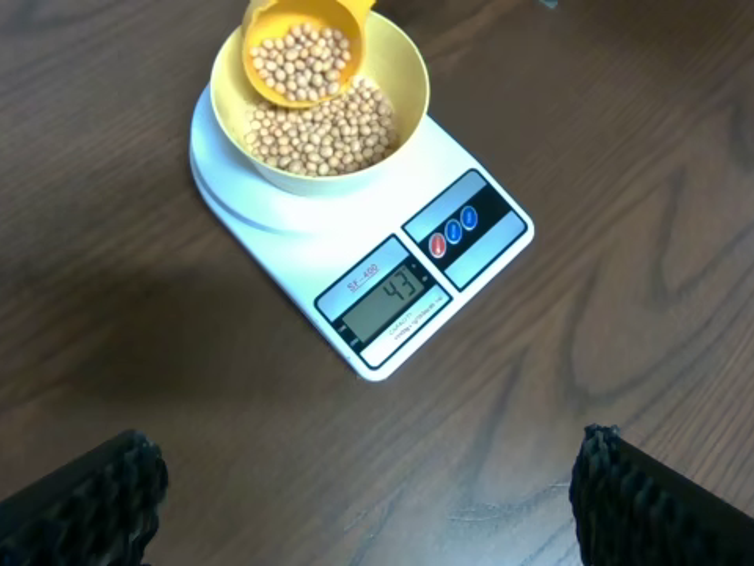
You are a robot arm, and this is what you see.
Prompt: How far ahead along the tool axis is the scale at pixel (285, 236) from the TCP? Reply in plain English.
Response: I'd say 22.4 centimetres.

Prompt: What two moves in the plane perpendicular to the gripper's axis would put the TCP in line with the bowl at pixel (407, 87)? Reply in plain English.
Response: The in-plane displacement from the gripper axis to the bowl at pixel (407, 87) amounts to 2.0 centimetres right and 4.3 centimetres up.

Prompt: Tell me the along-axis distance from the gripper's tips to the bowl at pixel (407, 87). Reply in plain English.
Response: Still 25.7 centimetres.

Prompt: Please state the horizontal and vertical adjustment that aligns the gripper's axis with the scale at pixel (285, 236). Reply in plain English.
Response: It's 5.5 centimetres left and 4.1 centimetres down in the gripper's frame.

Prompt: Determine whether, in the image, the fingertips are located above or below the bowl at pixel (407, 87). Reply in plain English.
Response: In the image, the fingertips are below the bowl at pixel (407, 87).

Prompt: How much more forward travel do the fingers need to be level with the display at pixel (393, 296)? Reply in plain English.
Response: The display at pixel (393, 296) is 20.6 centimetres ahead.

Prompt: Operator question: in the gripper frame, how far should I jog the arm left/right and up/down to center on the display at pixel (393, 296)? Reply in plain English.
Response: Go 1.2 centimetres right and 7.3 centimetres down.

